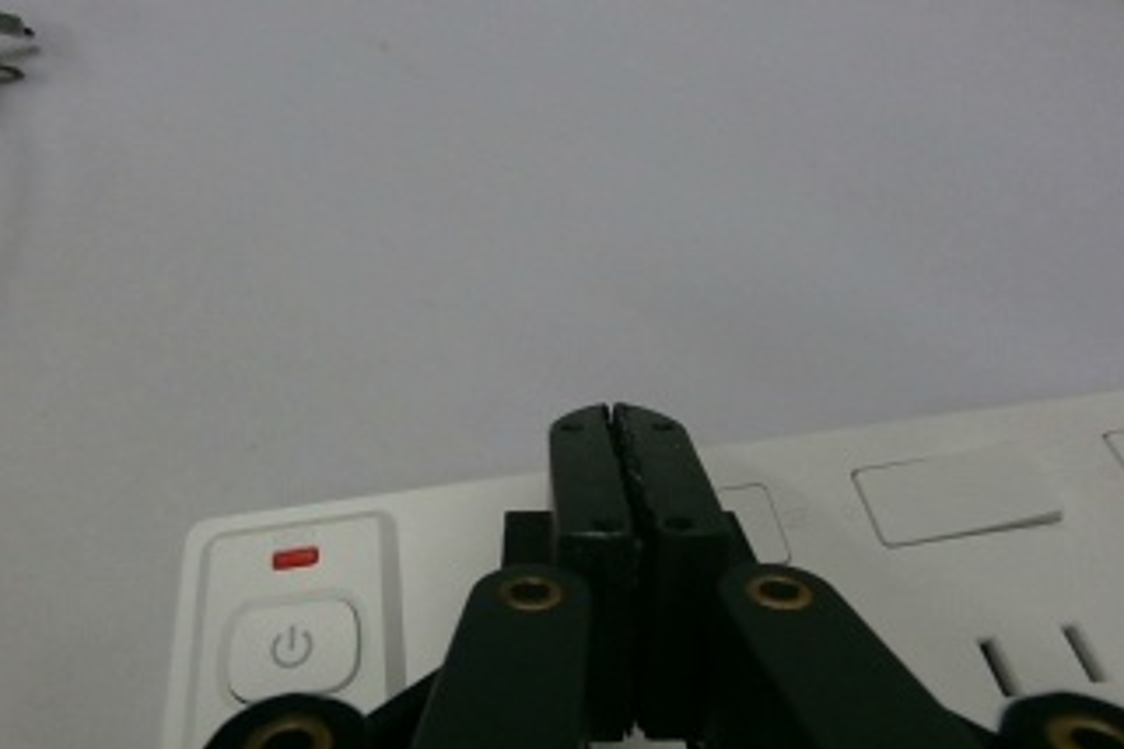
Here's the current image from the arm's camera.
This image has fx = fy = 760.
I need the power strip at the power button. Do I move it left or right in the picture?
left
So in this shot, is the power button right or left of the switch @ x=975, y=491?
left
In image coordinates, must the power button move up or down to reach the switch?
up
